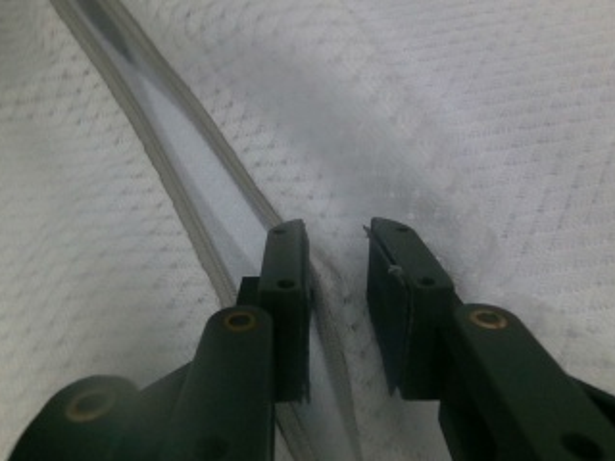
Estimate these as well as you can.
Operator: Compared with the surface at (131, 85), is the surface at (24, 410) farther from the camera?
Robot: Nope.
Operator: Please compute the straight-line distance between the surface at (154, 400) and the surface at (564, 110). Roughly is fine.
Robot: 14 centimetres.
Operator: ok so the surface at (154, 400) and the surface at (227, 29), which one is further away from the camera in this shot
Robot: The surface at (227, 29).
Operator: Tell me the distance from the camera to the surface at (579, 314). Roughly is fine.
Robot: 11 centimetres.
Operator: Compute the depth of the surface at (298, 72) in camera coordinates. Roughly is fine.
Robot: 15 centimetres.
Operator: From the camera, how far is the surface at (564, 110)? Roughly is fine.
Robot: 14 centimetres.
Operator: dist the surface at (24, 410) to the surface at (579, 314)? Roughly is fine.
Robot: 15 centimetres.
